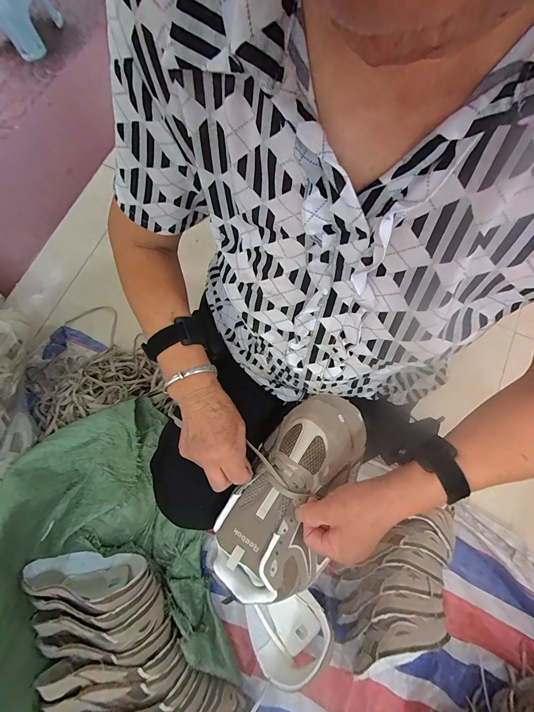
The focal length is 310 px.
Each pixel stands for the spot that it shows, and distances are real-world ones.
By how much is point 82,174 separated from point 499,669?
172.4 centimetres

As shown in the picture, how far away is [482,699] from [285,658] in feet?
1.404

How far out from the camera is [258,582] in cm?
37.2

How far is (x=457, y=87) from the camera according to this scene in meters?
0.142

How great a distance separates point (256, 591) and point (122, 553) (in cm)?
49.9

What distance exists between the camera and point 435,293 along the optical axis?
0.681ft

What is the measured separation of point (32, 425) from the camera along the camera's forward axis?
2.493ft

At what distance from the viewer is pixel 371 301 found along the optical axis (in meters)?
0.247

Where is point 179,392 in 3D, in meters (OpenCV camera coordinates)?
(-0.098, 0.042, 0.350)

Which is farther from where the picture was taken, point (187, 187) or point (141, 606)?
point (141, 606)

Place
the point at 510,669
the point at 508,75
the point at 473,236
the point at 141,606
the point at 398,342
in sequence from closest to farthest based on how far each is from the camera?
the point at 508,75, the point at 473,236, the point at 398,342, the point at 141,606, the point at 510,669

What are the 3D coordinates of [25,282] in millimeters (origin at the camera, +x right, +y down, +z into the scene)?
(-692, -211, 889)

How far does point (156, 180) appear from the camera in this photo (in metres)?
0.264

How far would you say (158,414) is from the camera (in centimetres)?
72.2

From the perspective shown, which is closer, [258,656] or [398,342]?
[398,342]

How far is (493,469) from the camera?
277mm

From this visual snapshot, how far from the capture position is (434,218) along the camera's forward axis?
18.3 cm

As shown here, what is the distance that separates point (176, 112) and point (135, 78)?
0.030 m

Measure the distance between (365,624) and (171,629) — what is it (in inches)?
15.10

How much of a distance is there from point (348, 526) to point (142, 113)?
0.378 meters

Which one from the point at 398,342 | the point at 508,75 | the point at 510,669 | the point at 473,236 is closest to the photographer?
the point at 508,75

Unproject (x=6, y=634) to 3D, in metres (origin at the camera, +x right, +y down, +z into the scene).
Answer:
(-0.446, 0.477, 0.533)
